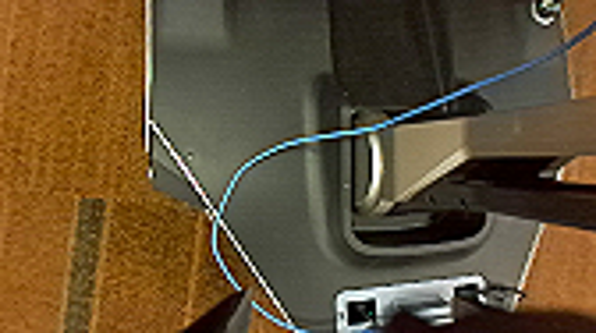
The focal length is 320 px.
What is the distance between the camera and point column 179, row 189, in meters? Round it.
0.41

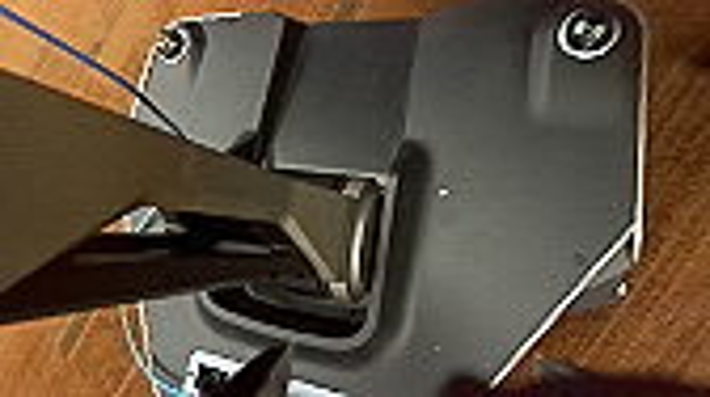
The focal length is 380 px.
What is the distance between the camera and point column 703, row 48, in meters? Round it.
0.56

